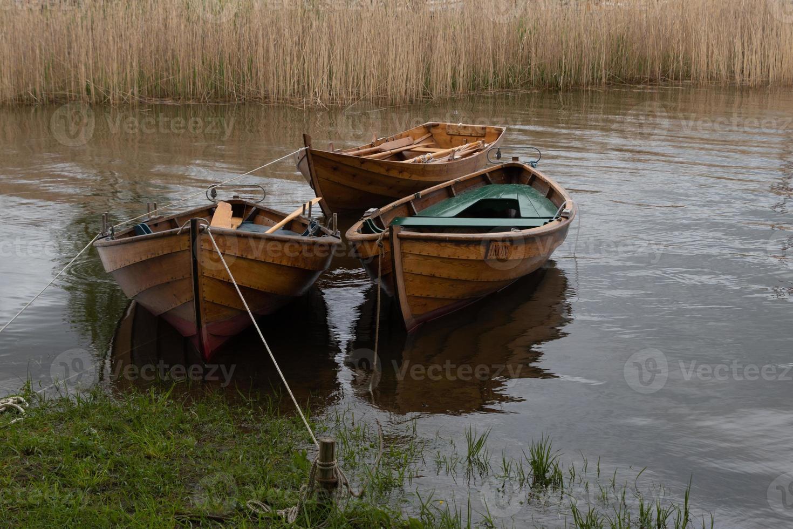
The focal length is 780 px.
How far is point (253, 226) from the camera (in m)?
6.082
